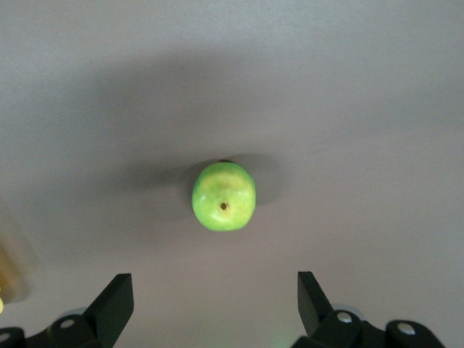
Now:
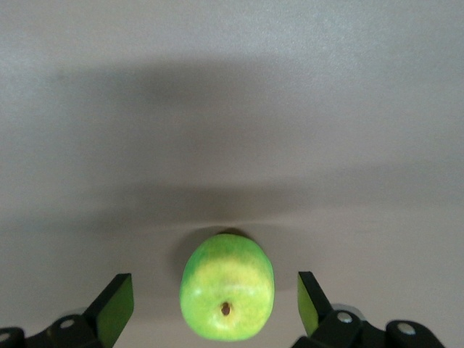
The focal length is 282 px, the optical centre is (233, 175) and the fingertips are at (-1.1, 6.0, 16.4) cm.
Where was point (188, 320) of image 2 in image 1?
[198, 217]
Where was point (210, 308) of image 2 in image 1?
[213, 205]
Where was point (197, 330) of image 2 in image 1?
[205, 223]
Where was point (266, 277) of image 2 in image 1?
[248, 183]
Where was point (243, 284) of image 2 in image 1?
[233, 188]
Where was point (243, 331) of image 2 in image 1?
[237, 220]
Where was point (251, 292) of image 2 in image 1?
[239, 192]
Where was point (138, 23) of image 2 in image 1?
[142, 18]
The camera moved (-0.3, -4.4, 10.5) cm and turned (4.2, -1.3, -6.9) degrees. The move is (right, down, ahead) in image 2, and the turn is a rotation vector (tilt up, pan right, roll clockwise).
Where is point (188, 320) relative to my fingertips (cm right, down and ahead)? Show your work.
Match in image 1: (198, 217)
Lens distortion: small
With the camera's turn undone = (198, 217) rotated by (-4.2, 1.3, 6.9) degrees = (198, 234)
Disparity in y = 234 − 320 = -86 px
Pixels from centre = 234 − 175 = 59 px
Depth = (focal length × move down − pixels from centre × move ahead) ÷ disparity = (282 × (-4.4) − 59 × 10.5) ÷ (-86) = (-1240.8 − 619.5) ÷ (-86) = -1860.3 ÷ (-86) = 21.6 cm
Right of the camera ≈ -3.5 cm
Down from the camera ≈ 11.3 cm
From the fingertips = (right, down, depth) − fingertips = (-3.5, 11.3, 21.6) − (-1.1, 6.0, 16.4) = (-2.4, 5.3, 5.2) cm
Would closing now pinch that exact spot? no
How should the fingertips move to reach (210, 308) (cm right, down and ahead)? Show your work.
Match in image 1: (213, 205)
Lens distortion: small
With the camera's turn undone = (213, 205) rotated by (-4.2, 1.3, 6.9) degrees = (214, 224)
Disparity in y = 224 − 308 = -84 px
Pixels from centre = 224 − 175 = 49 px
Depth = (focal length × move down − pixels from centre × move ahead) ÷ disparity = (282 × (-4.4) − 49 × 10.5) ÷ (-84) = (-1240.8 − 514.5) ÷ (-84) = -1755.3 ÷ (-84) = 20.9 cm
Right of the camera = (x − centre x) × depth ÷ focal length = (210 − 233) × 20.9 ÷ 282 = -1.7 cm
Down from the camera = (y − centre y) × depth ÷ focal length = (308 − 175) × 20.9 ÷ 282 = 9.9 cm
From the fingertips = (right, down, depth) − fingertips = (-1.7, 9.9, 20.9) − (-1.1, 6.0, 16.4) = (-0.6, 3.9, 4.5) cm
Would closing now pinch that exact spot? no
